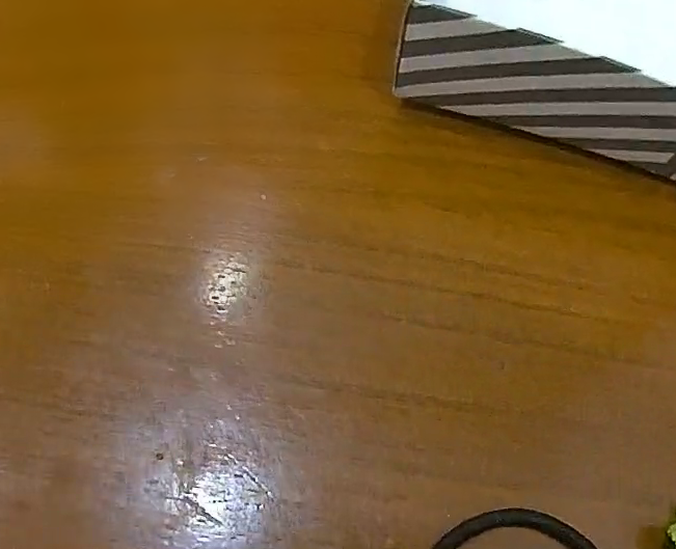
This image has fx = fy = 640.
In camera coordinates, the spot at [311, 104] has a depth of 0.18 m.
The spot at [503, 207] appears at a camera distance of 0.16 m.
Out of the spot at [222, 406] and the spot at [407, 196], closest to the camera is the spot at [222, 406].
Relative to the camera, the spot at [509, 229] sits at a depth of 0.16 m.
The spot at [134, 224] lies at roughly 0.16 m from the camera.
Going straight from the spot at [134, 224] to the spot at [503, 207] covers 0.09 m.
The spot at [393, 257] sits 0.15 m from the camera.
